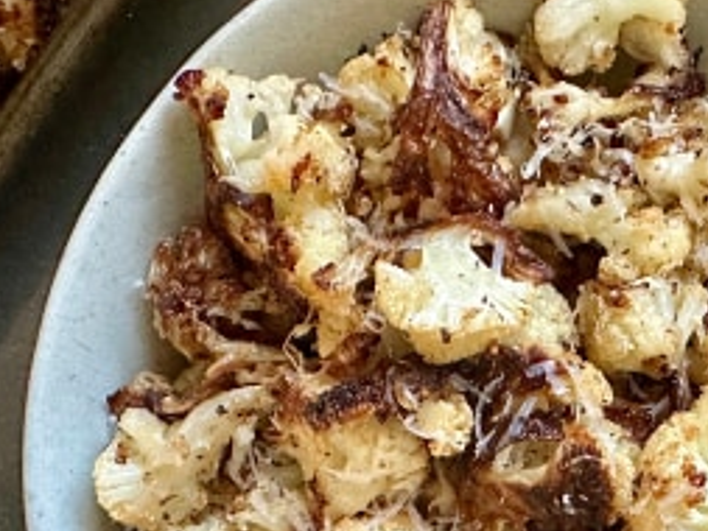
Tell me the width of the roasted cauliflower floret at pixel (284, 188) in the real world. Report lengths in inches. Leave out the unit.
1.1
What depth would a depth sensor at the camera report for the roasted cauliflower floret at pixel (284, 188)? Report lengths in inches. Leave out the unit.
18.8
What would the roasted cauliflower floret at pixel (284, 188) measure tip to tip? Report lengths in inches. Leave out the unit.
2.0
